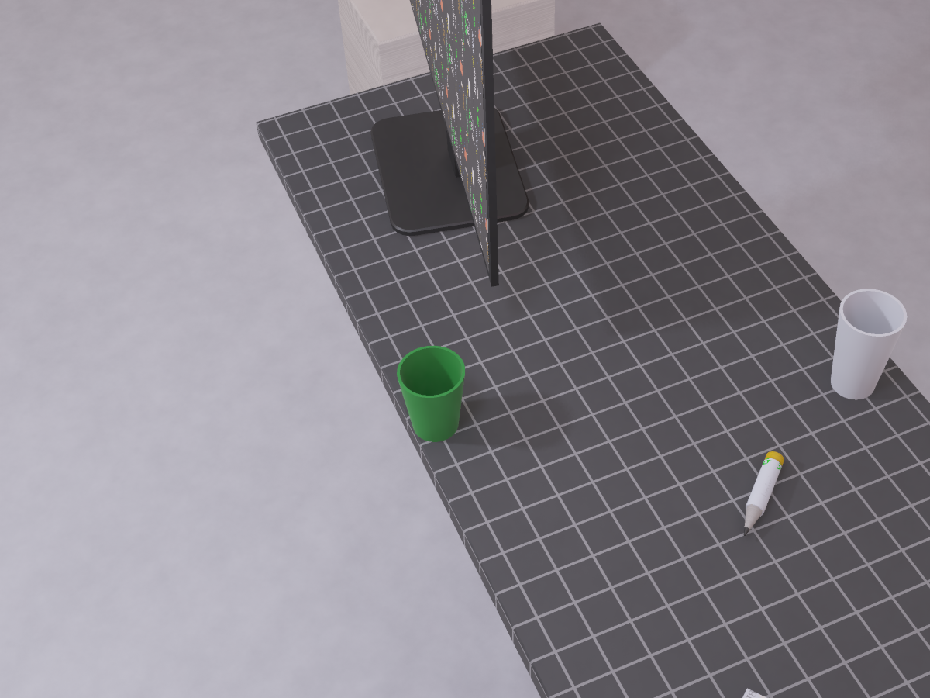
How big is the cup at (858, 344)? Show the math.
True size ~ 11.7 cm
Opposite edges: (836, 391), (883, 292)
Size in the image = sqrt((883 - 836)**2 + (391 - 292)**2) = 110 px
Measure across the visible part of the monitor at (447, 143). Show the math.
True size ~ 16.9 cm
Opposite edges: (376, 157), (505, 133)
Size in the image = sqrt((505 - 376)**2 + (157 - 133)**2) = 131 px
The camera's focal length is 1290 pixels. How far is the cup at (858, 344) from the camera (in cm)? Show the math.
Distance = focal length * true size / size in the image = 1290 * 11.7 / 110 = 137.2 cm
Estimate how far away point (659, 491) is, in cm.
129.1
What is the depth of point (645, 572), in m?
1.230
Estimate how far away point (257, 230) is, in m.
2.524
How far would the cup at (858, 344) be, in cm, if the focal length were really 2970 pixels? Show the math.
Distance = focal length * true size / size in the image = 2970 * 11.7 / 110 = 315.9 cm
